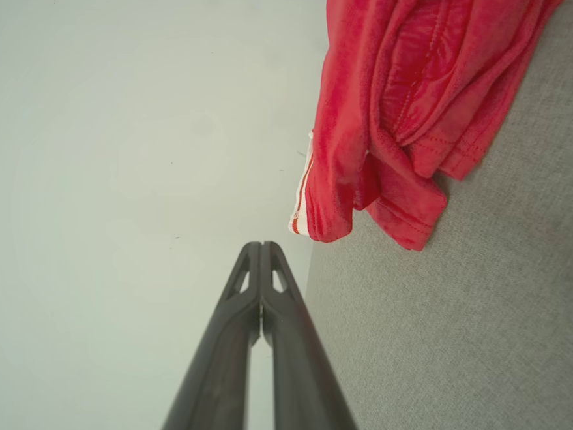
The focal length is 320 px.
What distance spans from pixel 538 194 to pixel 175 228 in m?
0.568

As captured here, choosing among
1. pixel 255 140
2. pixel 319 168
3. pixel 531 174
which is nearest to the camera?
pixel 531 174

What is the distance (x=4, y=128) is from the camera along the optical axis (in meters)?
0.499

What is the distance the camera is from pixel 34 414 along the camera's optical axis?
0.733 metres

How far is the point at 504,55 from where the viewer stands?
127mm

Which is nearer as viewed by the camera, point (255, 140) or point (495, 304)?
point (495, 304)

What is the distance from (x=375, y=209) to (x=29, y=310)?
76.2cm

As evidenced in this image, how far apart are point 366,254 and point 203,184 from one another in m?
0.398

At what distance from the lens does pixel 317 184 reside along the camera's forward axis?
0.184m

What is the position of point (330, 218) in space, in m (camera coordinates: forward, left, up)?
(0.182, -0.024, -0.002)

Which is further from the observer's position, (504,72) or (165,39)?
(165,39)

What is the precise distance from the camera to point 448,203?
17.7 cm

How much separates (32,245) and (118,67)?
0.382 metres

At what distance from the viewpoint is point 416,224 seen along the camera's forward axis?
0.186 metres

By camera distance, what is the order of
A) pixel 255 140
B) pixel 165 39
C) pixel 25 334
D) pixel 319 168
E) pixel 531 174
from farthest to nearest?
pixel 25 334 > pixel 255 140 > pixel 165 39 > pixel 319 168 > pixel 531 174

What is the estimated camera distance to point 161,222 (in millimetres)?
597

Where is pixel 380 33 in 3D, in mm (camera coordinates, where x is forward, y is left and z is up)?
(135, -39, 76)

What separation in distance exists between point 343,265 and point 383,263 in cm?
8.5

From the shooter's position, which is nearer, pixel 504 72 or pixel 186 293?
pixel 504 72

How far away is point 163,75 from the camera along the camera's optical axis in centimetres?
50.2

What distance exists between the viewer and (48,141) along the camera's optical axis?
0.518m

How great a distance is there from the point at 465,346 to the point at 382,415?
11.6cm

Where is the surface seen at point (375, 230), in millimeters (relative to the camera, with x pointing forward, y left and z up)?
(250, -68, -12)
